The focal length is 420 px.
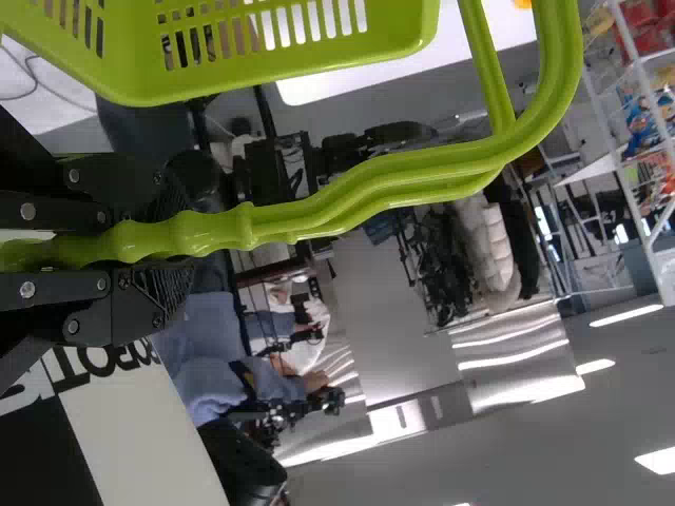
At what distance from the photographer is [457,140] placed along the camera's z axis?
3.557 m

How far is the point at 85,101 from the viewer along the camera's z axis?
1650mm

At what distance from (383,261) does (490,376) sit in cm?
187.6

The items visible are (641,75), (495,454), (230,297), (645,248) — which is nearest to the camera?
(230,297)

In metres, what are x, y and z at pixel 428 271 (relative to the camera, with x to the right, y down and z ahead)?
(0.726, 0.177, 3.276)

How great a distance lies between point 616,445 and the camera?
3146mm

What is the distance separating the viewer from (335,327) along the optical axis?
389.1cm

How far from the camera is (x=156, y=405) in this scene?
0.979ft

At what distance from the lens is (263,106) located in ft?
6.120

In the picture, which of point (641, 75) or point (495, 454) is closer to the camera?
point (641, 75)

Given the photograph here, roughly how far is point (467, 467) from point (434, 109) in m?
2.877

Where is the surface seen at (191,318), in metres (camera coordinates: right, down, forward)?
(-0.367, 0.177, 1.044)

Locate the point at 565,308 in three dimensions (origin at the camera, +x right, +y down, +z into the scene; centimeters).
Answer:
(444.1, 115.2, 797.7)

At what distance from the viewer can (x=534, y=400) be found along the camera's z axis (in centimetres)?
369.6

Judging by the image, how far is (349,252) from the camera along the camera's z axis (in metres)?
5.135

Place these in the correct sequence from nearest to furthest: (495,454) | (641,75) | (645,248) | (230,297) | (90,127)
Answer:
(230,297) < (641,75) < (645,248) < (90,127) < (495,454)

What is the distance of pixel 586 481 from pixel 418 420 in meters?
1.333

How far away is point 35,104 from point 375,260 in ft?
12.890

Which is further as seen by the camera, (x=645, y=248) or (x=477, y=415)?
(x=477, y=415)

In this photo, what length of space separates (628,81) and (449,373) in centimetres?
394.5

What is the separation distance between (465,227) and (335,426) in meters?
2.152

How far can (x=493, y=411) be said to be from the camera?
3725 mm

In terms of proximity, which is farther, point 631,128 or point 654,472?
point 654,472
